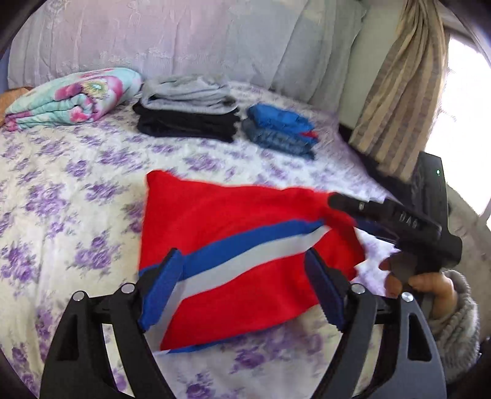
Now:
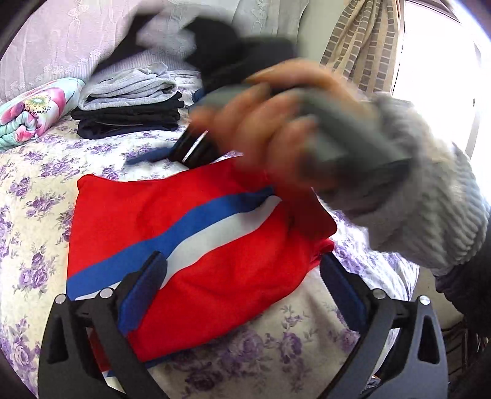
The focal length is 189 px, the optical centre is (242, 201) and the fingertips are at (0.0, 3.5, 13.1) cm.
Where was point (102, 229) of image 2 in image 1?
[172, 227]
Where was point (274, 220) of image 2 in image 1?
[323, 247]
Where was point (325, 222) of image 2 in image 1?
[356, 251]
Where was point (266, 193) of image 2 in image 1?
[321, 221]
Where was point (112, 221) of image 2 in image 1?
[182, 221]
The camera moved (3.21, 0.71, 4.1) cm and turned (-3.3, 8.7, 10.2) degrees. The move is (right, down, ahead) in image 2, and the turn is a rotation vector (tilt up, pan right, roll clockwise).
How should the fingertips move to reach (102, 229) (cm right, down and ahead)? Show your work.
Same point in image 1: (172, 227)
Lens distortion: too large to triangulate
Depth by eye ~ 11.9 cm
Right of the camera ~ -11.3 cm
Down from the camera ~ 2.2 cm
From the fingertips = (right, down, depth) - fingertips = (-11.3, 2.2, 11.9) - (0.0, 3.5, 13.1) = (-11.3, -1.3, -1.2) cm
Is that point where the fingertips would close? no
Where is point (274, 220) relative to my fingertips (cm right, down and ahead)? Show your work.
Same point in image 1: (323, 247)
Lens distortion: too large to triangulate
Depth by eye ~ 14.6 cm
Right of the camera = (x - centre x) * depth / focal length = (274 - 242) * 14.6 / 189 = 2.5 cm
Down from the camera = (y - centre y) * depth / focal length = (220 - 201) * 14.6 / 189 = 1.5 cm
From the fingertips = (right, down, depth) - fingertips = (2.5, 1.5, 14.6) - (0.0, 3.5, 13.1) = (2.5, -2.0, 1.5) cm
Is that point where the fingertips would close? no
